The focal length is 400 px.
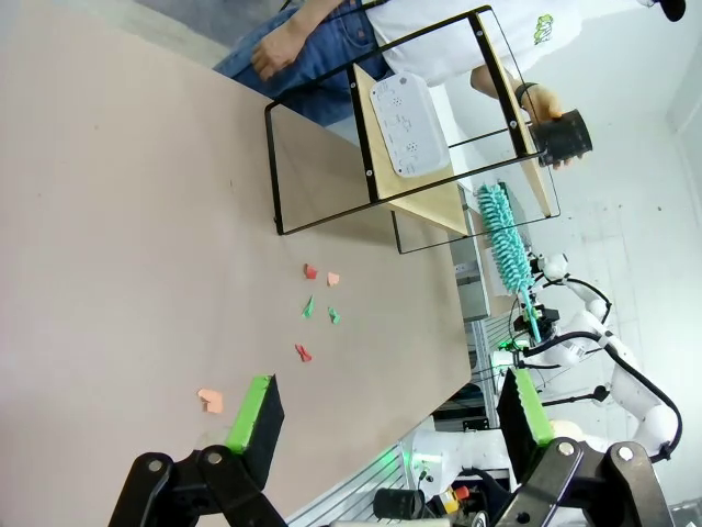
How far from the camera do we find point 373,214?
2.656 feet

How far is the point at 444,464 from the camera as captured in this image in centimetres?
95.2

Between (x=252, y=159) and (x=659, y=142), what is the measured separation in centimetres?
371.1

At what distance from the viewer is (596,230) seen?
300.7cm

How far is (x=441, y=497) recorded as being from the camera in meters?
1.01

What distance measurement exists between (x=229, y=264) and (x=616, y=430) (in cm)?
374.8

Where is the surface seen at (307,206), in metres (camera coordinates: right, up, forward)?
(-0.068, 0.098, 0.615)

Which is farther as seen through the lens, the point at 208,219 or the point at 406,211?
the point at 406,211

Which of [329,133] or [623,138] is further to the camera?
[623,138]

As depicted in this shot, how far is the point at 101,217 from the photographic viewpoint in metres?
0.32

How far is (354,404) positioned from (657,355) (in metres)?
3.34

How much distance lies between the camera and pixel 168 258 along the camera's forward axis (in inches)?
14.97

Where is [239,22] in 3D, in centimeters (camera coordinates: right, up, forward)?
(-63.2, 139.8, 188.9)

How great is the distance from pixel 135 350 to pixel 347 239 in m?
0.44

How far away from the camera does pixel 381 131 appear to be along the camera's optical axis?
50.4 centimetres

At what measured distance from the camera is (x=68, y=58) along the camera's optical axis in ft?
0.96

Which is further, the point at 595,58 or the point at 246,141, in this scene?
the point at 595,58

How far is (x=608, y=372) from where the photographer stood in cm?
280.4

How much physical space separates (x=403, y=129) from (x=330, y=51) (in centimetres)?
36.0

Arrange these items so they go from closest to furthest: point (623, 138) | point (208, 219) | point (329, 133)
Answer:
1. point (208, 219)
2. point (329, 133)
3. point (623, 138)

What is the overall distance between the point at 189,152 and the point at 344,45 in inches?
17.93

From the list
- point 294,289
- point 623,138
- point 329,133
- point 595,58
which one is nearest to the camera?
point 294,289

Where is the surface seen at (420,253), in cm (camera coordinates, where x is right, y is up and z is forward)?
(17.6, 4.1, 99.4)
